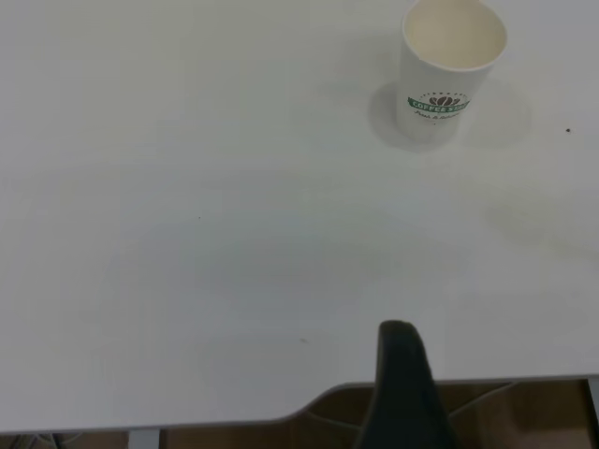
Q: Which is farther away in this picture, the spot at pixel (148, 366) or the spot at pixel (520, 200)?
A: the spot at pixel (520, 200)
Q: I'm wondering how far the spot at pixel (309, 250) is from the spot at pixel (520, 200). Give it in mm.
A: 202 mm
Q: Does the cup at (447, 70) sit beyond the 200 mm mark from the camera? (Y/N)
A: Y
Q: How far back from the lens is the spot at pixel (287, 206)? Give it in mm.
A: 518 mm
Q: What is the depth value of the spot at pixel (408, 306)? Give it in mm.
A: 479 mm
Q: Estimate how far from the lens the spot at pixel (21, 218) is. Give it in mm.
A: 502 mm
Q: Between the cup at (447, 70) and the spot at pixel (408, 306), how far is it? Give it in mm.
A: 193 mm
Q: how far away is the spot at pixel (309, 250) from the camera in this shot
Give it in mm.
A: 499 mm
